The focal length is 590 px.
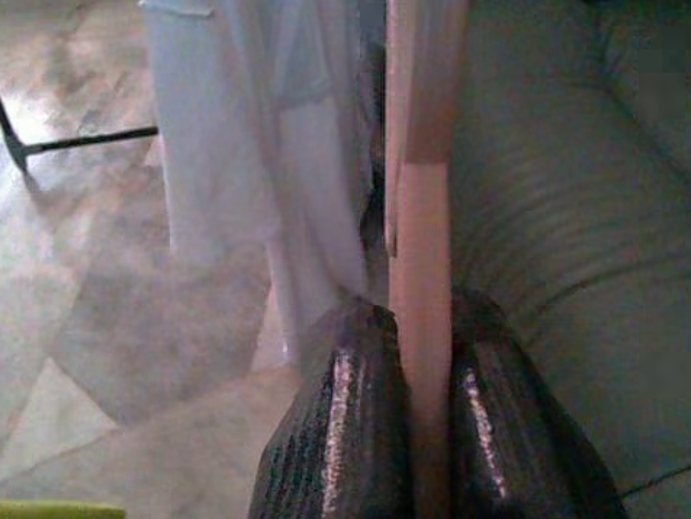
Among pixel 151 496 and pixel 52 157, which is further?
pixel 52 157

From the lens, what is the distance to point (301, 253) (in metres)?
0.762

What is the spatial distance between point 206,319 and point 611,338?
648 mm

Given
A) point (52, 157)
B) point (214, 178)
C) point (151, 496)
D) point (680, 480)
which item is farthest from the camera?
point (52, 157)

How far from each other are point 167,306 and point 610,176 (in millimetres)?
690

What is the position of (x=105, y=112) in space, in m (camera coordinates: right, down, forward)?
(-0.498, -0.304, 1.243)

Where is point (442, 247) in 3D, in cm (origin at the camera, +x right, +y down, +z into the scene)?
(1.2, -0.1, 7.4)

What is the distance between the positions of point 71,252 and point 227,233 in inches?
21.13

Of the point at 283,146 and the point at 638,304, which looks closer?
the point at 638,304

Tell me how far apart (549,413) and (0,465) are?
3.015ft

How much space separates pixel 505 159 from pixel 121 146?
0.862 meters

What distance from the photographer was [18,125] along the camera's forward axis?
1.212 m

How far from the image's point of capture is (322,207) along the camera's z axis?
2.582 ft

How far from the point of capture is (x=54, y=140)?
114.2 cm

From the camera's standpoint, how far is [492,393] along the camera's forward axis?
0.064 m

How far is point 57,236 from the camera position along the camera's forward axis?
1036mm

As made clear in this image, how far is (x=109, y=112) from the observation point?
124.3 cm

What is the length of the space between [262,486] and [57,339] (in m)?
0.959

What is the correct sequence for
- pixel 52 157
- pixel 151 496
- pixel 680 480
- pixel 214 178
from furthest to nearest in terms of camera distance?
pixel 52 157
pixel 151 496
pixel 214 178
pixel 680 480

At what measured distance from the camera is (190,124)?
0.522 metres

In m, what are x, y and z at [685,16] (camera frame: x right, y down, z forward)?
(0.464, -0.330, 0.797)

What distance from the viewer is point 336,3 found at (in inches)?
26.13

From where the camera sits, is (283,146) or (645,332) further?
(283,146)
